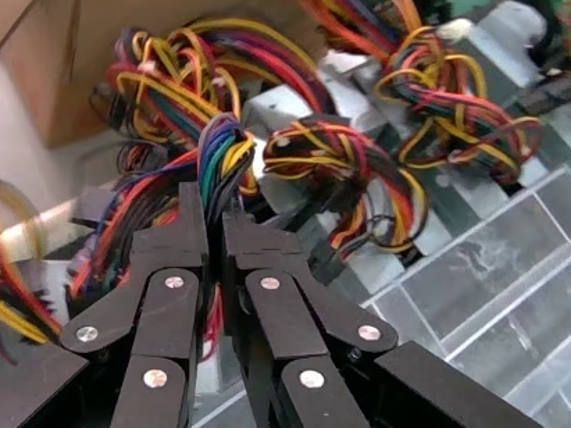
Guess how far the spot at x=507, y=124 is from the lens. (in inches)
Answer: roughly 15.9 inches
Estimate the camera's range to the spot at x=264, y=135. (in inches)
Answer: roughly 16.8 inches
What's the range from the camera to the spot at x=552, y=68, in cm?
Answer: roughly 53.9 centimeters
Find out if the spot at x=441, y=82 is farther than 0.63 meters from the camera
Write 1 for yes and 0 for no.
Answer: 0
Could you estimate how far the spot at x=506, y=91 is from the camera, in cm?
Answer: roughly 52.6 centimeters
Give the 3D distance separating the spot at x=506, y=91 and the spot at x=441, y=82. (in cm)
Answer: roughly 10.7 centimeters
